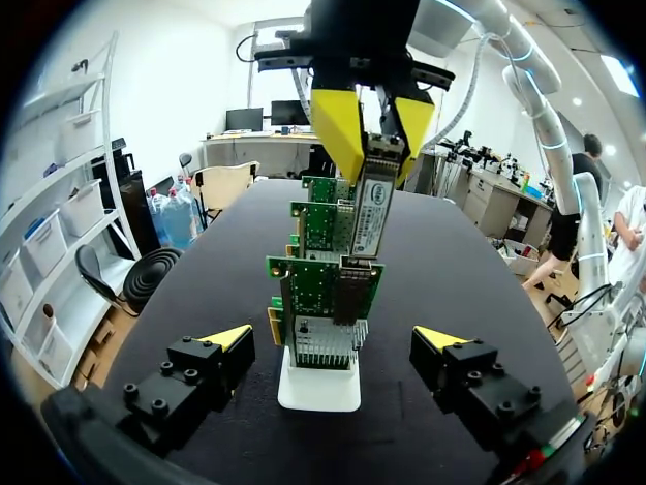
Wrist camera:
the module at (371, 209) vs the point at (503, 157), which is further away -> The point at (503, 157)
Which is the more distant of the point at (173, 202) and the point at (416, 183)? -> The point at (416, 183)
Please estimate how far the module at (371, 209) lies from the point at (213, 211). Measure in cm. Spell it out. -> One hundred seventy-seven centimetres
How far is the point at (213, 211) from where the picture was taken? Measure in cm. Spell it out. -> One hundred fifty-nine centimetres
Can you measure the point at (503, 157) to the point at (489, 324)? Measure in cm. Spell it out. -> Three hundred thirty-five centimetres
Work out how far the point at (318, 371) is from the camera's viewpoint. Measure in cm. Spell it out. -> Seventeen centimetres
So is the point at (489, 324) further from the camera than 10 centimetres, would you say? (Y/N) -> Y
